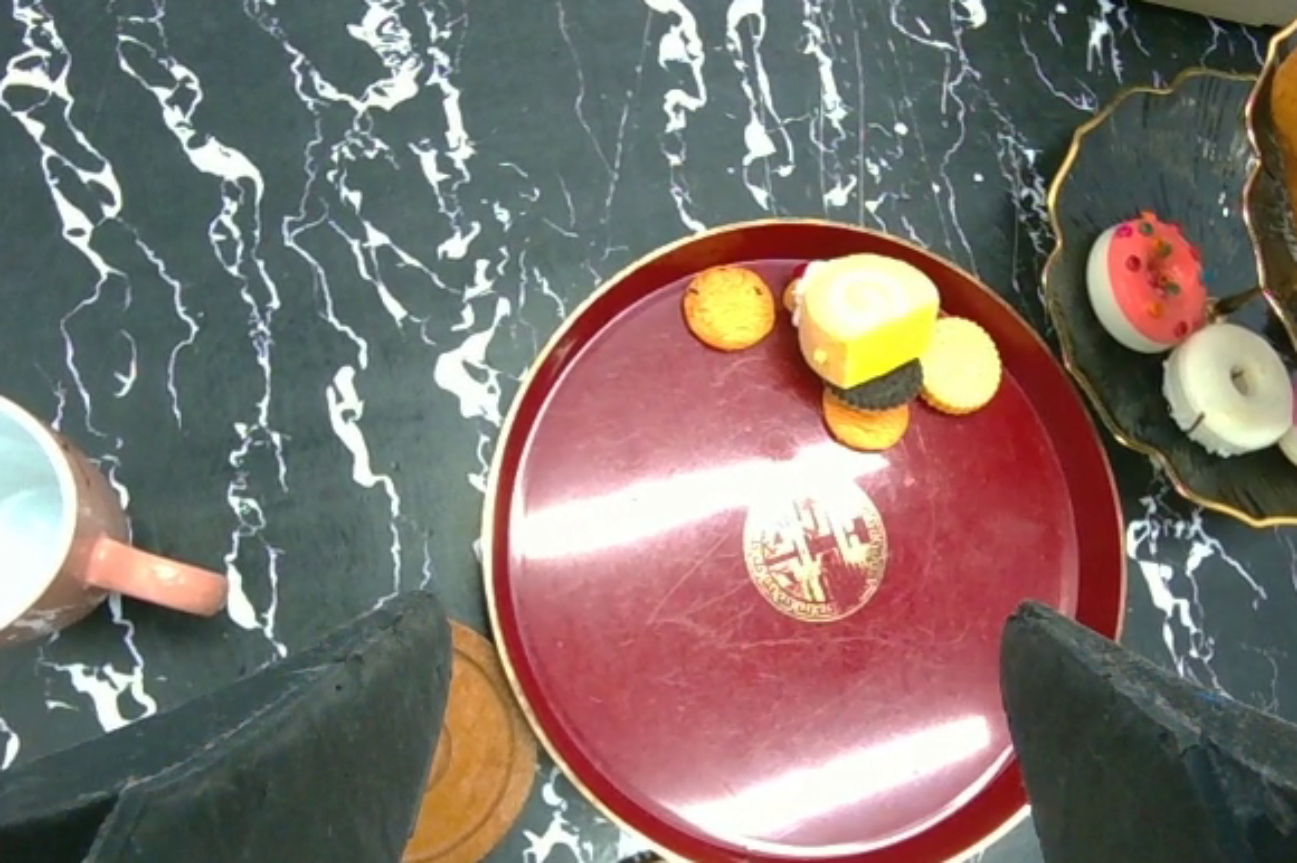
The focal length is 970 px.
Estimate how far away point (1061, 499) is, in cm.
49.0
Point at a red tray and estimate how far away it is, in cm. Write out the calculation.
Location: (701, 685)
Edge pixels: (644, 838), (950, 264)
Apparent size = √((950 - 644)² + (838 - 264)²) = 650 px
Real size ≈ 30.0 cm
Depth = focal length · real size / apparent size = 970 · 30.0 / 650 = 44.8 cm
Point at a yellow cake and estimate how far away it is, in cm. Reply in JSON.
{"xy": [866, 316], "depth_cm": 42.3}
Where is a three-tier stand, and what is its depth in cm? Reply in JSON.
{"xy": [1175, 159], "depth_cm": 52.3}
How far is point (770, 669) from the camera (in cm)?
43.7
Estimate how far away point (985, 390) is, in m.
0.476
